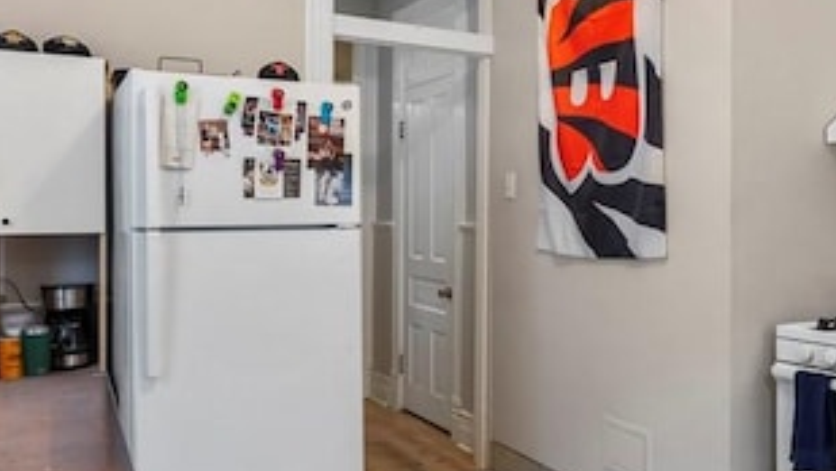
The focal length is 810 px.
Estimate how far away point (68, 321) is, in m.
2.824
